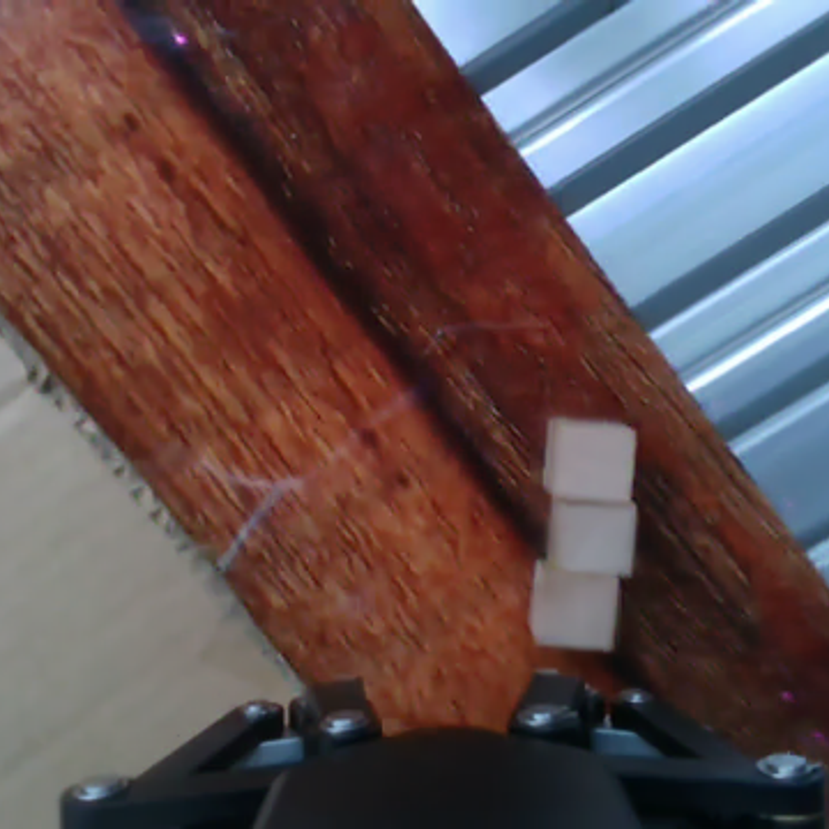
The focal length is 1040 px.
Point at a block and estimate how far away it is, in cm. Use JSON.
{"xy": [590, 445], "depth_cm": 26.8}
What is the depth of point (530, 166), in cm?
28.4
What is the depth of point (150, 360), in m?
0.281
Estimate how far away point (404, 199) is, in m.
0.282
